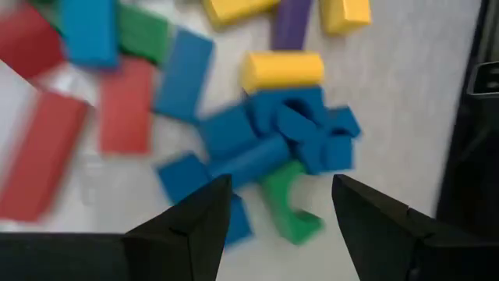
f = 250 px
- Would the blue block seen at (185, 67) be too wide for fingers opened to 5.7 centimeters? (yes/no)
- No.
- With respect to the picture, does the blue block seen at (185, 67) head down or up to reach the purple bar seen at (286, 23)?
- Up.
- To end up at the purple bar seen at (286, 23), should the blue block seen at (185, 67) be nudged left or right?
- Right.
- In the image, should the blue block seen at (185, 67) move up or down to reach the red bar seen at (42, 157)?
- Down.
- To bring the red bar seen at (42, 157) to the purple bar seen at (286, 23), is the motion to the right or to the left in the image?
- Right.
